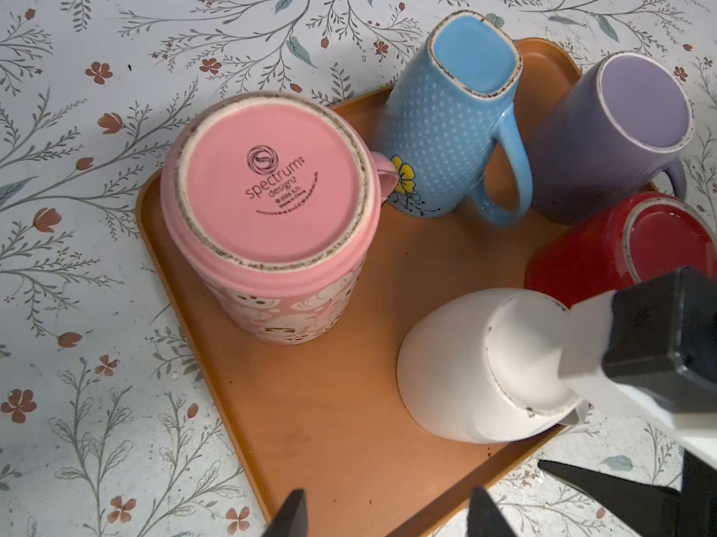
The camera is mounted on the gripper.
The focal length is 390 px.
If the arm picks up objects in order from the left of the image to the right, which does it grab first, the blue mug at (449, 115) or the purple mug at (613, 135)?
the blue mug
If this photo were flipped vertically, which side of the blue mug at (449, 115) would the pink mug at (277, 187) appear on, right or left?
left
A vertical line starts at the photo's centre and slides sideways. To cross the purple mug at (613, 135) before reaching a side edge, which way should it slide, right or left?
right
Suppose the picture is mirrored top-to-bottom. Is the white mug at (483, 389) then to the left or right of the pink mug at (277, 187)?
right
Moving from the red mug at (647, 237) to the white mug at (483, 389), does the horizontal pixel coordinate increase?
no
Discarding the one that sits lower in the picture, which of the red mug at (647, 237) or the purple mug at (613, 135) is kept?
the purple mug
